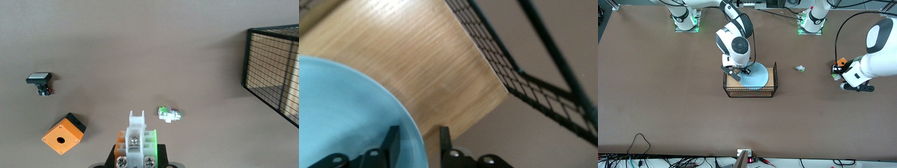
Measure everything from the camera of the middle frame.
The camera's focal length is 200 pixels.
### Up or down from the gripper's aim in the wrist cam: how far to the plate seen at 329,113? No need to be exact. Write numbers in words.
twenty-five millimetres up

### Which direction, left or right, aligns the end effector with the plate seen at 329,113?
left

